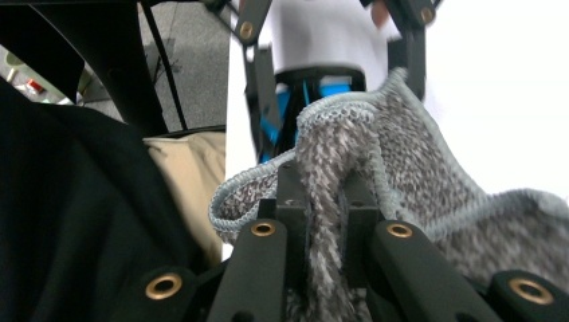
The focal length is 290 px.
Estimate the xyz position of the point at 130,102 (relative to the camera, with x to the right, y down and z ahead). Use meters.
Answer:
(-0.223, -0.085, 0.421)

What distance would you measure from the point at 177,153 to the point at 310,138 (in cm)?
24.2

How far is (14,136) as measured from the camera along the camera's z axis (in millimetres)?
205

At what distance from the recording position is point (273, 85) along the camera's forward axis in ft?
0.47

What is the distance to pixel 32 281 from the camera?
183mm

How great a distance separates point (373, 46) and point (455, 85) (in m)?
0.07

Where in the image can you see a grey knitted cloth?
(403, 181)

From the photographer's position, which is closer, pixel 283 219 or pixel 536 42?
pixel 283 219

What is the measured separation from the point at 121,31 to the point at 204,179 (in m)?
0.21

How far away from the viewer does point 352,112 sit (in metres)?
0.09

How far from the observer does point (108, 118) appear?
0.30m

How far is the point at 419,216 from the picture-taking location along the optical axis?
0.336 ft

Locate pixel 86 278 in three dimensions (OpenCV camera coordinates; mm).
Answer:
(-141, 84, 207)

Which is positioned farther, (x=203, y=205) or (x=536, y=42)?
(x=203, y=205)

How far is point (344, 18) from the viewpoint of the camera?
0.793ft

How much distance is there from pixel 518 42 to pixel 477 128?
8.7 centimetres

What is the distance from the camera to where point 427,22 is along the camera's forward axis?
14.7 centimetres

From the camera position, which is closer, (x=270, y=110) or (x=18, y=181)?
(x=270, y=110)
